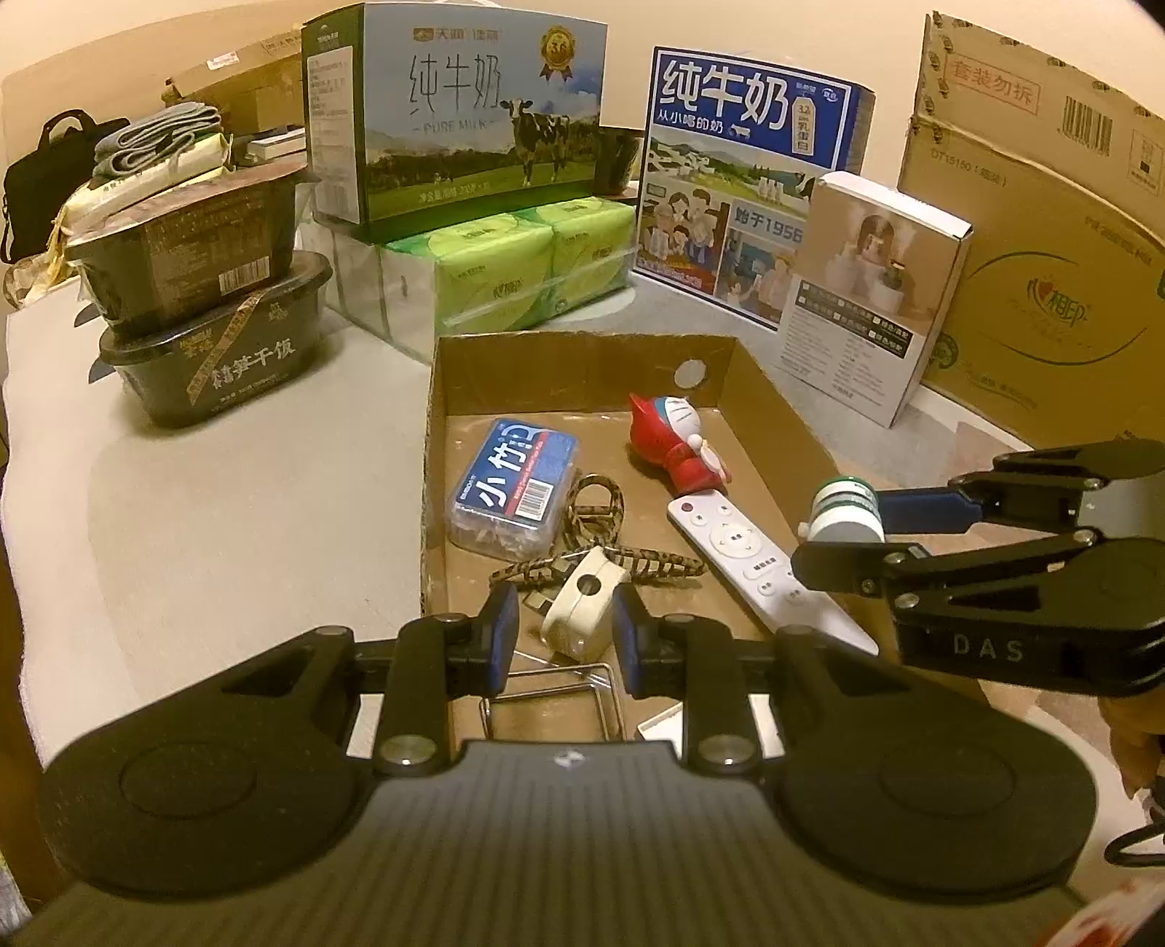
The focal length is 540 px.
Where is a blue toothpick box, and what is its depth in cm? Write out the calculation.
Location: (512, 489)
Endpoints: (462, 477), (567, 505)
Span in pixels = sqrt((567 - 462)^2 + (505 - 477)^2) = 109 px
Actual span: about 5.6 cm
Distance from the camera = focal length * actual span / span in pixels = 540 * 5.6 / 109 = 27.7 cm
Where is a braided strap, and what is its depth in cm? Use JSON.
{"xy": [662, 564], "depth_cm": 27.5}
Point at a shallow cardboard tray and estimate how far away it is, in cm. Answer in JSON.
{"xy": [772, 409], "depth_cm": 32.8}
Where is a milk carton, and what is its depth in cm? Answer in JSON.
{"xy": [465, 117], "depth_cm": 37.4}
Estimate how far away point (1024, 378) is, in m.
0.40
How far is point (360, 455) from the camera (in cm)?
33.9
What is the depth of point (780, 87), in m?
0.39
